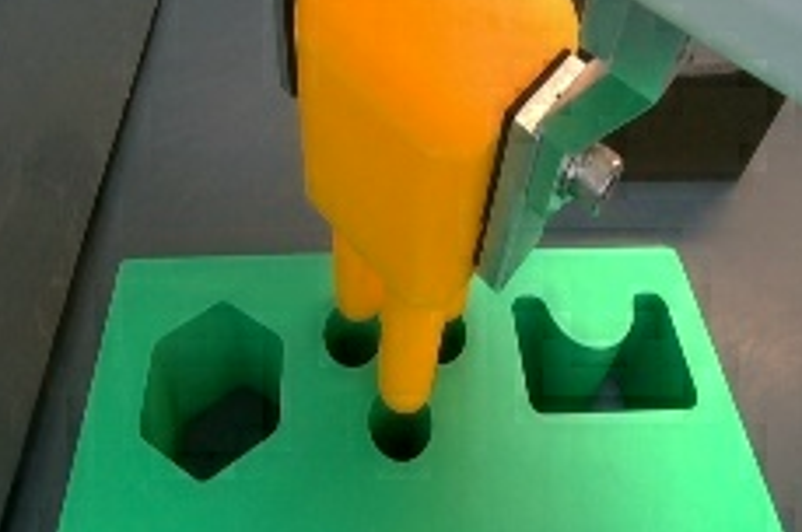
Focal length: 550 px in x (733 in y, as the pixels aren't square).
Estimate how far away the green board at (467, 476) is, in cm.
18.4
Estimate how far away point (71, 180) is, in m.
0.29
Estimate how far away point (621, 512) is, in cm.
17.6
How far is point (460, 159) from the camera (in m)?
0.12
